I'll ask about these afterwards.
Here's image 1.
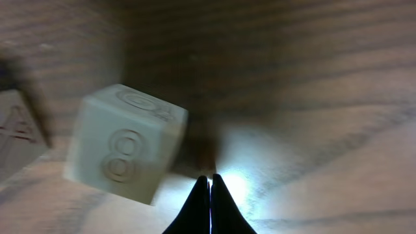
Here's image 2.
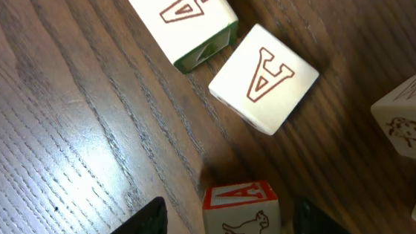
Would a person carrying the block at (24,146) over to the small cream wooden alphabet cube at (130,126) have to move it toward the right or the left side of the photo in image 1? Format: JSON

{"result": "right"}

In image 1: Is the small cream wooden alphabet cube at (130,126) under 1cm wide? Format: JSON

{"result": false}

